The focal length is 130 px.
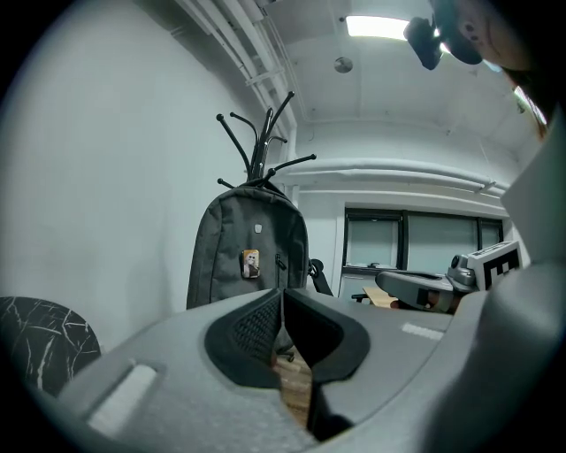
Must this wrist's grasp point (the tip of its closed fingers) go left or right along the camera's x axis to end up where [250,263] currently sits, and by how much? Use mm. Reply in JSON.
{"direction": "left", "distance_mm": 87}

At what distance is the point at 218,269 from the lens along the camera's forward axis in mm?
279

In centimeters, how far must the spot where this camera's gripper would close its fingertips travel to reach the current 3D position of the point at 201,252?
22.1

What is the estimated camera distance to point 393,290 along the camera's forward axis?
128 millimetres

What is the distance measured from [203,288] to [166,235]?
29.64 inches

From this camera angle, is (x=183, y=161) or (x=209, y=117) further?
(x=209, y=117)

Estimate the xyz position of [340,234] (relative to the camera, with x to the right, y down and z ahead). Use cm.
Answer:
(73.3, 12.5, 160.6)

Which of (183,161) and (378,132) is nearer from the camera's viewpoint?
(183,161)

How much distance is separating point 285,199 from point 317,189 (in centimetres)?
153.3

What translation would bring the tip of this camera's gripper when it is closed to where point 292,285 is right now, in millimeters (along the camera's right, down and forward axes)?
(18, 118, 249)

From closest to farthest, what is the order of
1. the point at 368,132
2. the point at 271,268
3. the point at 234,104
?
1. the point at 271,268
2. the point at 234,104
3. the point at 368,132

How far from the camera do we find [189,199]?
85.6 centimetres

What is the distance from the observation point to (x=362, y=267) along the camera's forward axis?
168.7 centimetres

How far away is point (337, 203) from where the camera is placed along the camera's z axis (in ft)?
5.50

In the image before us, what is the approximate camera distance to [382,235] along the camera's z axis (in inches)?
67.02

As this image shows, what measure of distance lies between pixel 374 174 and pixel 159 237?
1952 mm

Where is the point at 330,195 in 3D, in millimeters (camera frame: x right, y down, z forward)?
(636, -404, 1715)

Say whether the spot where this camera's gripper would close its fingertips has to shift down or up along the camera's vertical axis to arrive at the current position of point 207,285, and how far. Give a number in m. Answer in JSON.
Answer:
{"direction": "down", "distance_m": 0.078}

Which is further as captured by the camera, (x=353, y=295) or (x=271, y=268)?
(x=353, y=295)

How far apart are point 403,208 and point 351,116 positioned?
5.283 ft

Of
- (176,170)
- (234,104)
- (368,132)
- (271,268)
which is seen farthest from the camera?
(368,132)

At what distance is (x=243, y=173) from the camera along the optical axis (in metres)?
1.43

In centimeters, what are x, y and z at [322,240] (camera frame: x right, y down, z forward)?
(50.0, 19.3, 164.9)

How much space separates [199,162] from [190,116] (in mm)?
379

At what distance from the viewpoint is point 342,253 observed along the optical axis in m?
1.57

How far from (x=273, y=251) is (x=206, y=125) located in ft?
4.00

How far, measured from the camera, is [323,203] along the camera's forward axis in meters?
1.72
